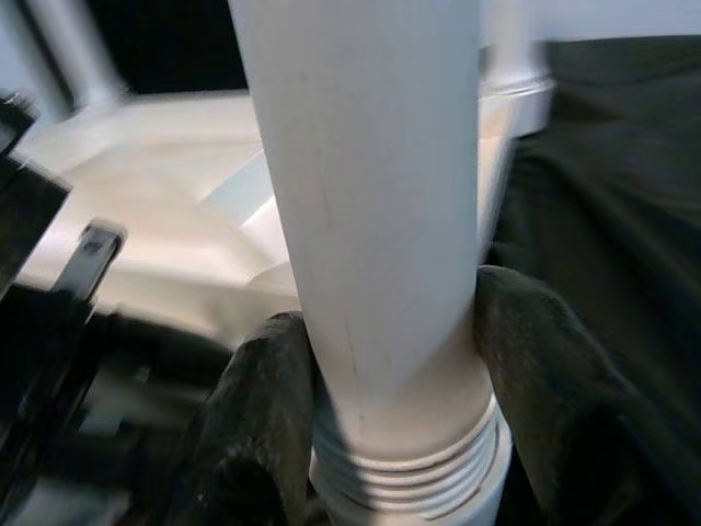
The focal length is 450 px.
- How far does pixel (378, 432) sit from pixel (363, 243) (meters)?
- 0.040 m.
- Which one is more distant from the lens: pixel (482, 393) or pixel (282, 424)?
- Pixel (482, 393).
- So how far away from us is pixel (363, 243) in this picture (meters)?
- 0.071 m.
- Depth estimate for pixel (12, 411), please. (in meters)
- 0.104 m.
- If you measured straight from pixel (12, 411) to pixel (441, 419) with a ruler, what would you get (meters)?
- 0.099 m.
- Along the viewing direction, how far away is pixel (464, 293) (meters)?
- 0.082 m.
